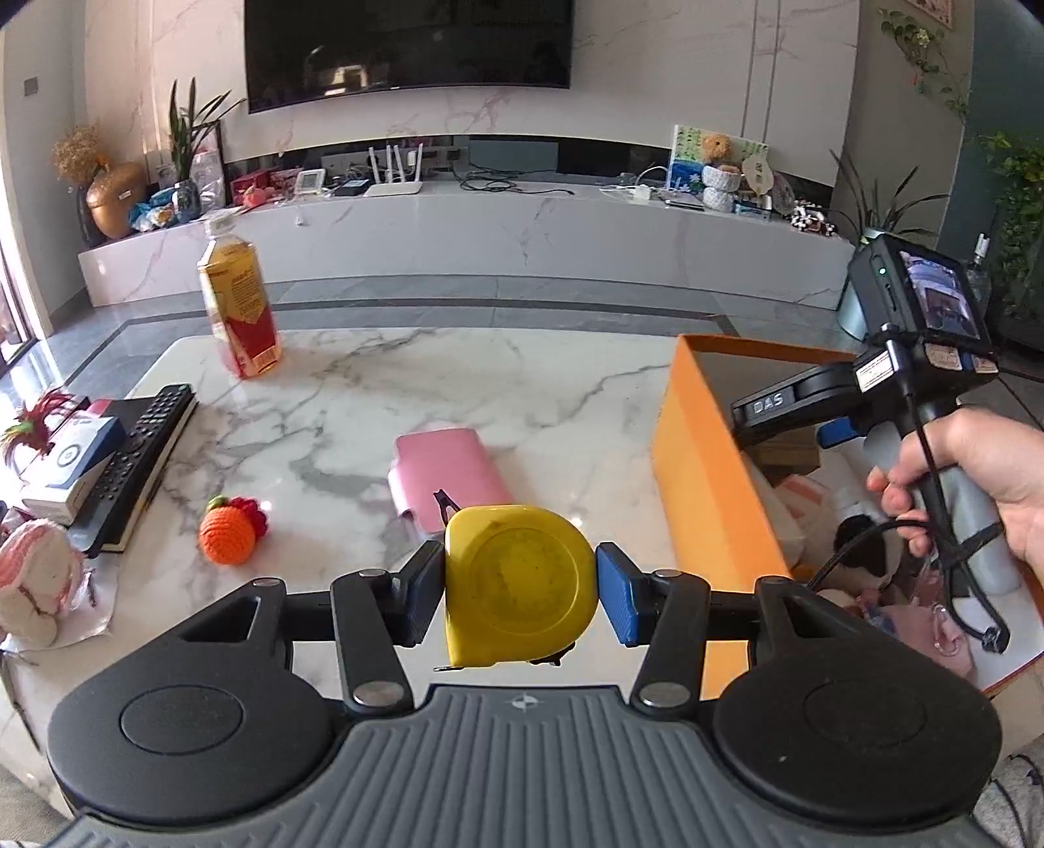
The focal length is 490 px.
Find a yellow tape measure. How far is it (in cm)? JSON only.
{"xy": [521, 588], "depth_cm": 12.6}
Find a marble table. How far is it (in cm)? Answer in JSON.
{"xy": [366, 391], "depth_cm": 45.5}
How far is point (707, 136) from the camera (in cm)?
144.1
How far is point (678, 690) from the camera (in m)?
0.06
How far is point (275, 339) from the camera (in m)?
0.47
